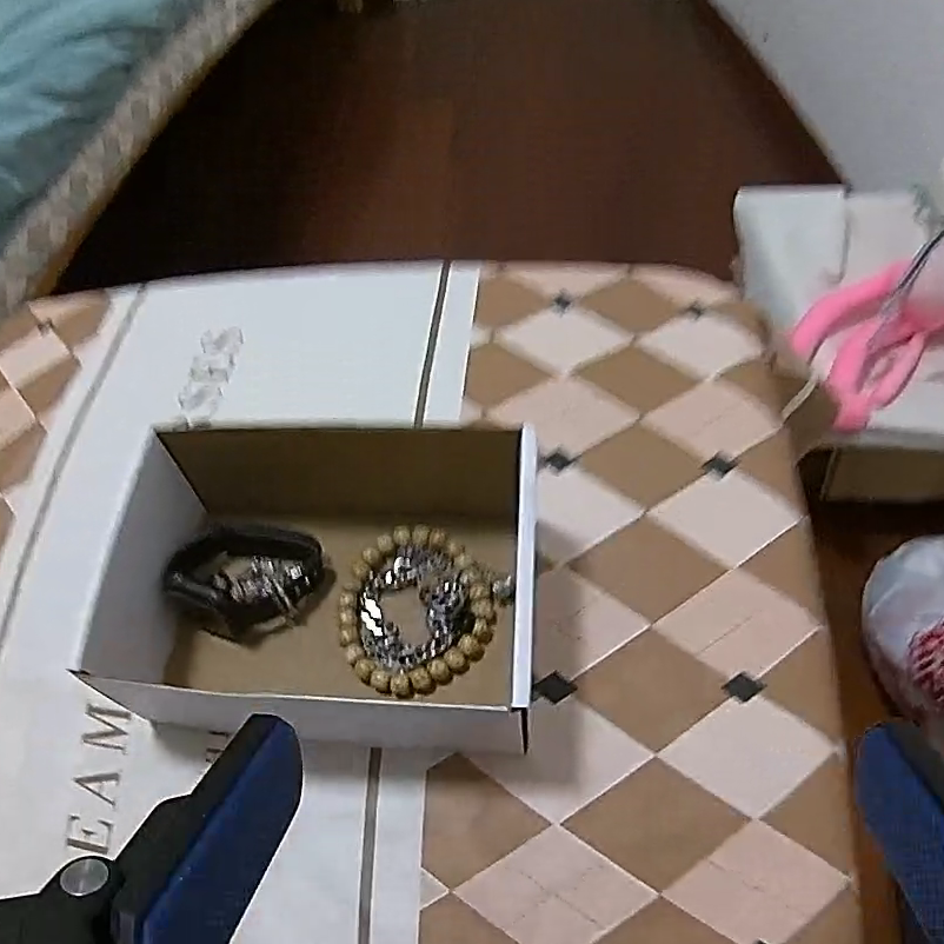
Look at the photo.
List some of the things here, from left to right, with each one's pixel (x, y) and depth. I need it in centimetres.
1. black leather bracelet: [236, 579], 32.3 cm
2. silver metal chain: [286, 583], 31.0 cm
3. white cardboard box: [343, 485], 32.4 cm
4. silver metal chain: [446, 599], 32.1 cm
5. wooden bead bracelet: [460, 598], 32.1 cm

